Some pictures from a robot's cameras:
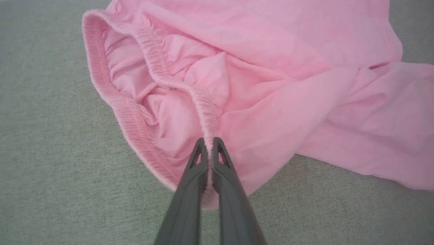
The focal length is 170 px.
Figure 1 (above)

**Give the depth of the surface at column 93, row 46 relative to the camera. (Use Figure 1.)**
15.4 cm.

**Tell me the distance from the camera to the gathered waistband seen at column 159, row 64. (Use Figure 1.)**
14.1 cm.

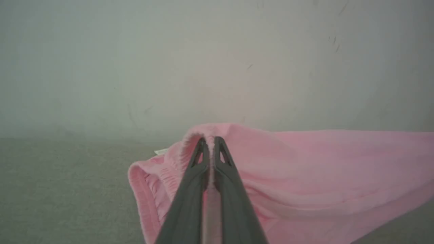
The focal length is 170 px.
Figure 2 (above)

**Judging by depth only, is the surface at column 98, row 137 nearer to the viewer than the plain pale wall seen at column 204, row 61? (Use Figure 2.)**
No.

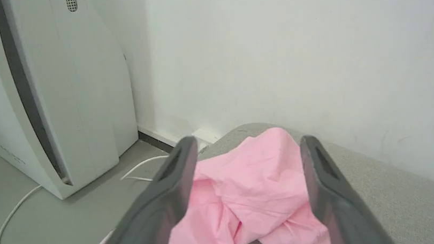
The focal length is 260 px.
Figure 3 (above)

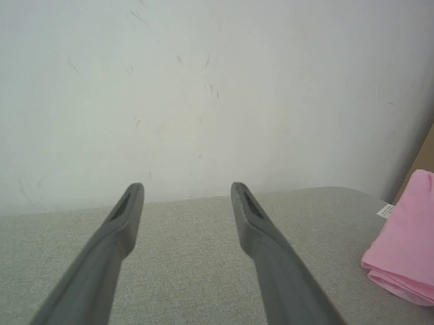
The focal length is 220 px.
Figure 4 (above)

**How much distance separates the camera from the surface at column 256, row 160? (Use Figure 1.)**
11.8 cm.

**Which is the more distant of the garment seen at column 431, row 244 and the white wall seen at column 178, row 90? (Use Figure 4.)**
The white wall.

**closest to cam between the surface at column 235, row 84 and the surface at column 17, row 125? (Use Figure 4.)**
The surface at column 17, row 125.

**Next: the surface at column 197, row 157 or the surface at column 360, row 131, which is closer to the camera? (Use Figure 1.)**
The surface at column 197, row 157.

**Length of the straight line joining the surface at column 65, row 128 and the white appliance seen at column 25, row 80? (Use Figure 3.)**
15.8 cm.

